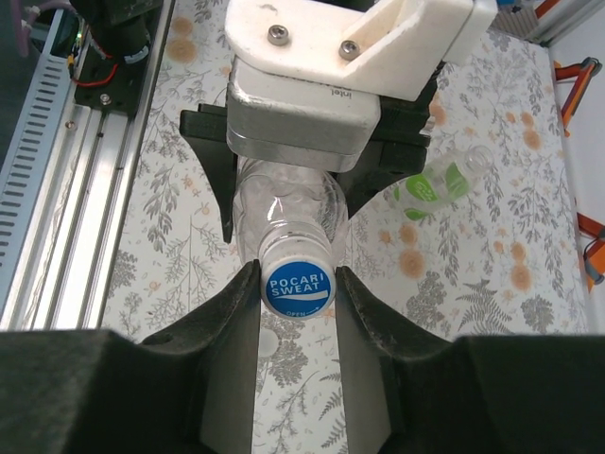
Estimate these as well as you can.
The depth of point (125, 62) is 0.47 meters.
The image puts point (515, 257) at a depth of 0.58 meters.
From point (225, 152) to point (515, 257) it is 0.56 meters.
Looking at point (345, 100) and point (225, 152), what sits nearer the lens is point (345, 100).
From the lens, point (292, 308) is about 0.14 meters away.
Depth-wise, of point (288, 435) and point (520, 165), the nearer is point (288, 435).
